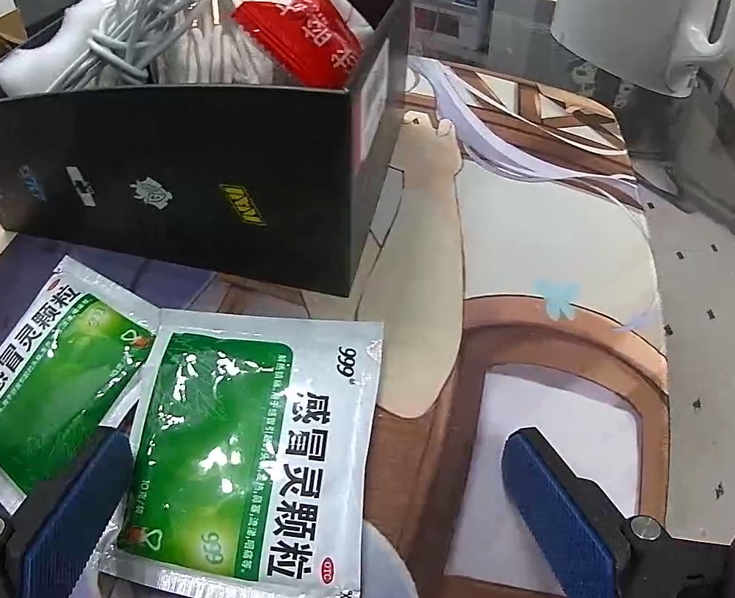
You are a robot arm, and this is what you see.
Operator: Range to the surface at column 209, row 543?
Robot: Roughly 0.098 meters
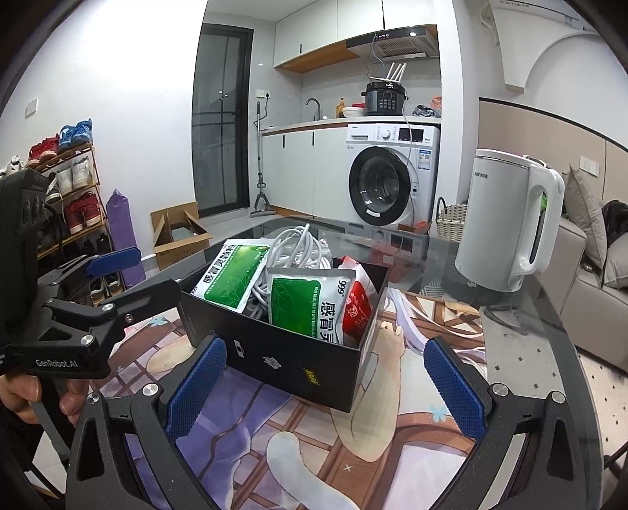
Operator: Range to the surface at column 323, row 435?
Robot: Roughly 0.149 meters
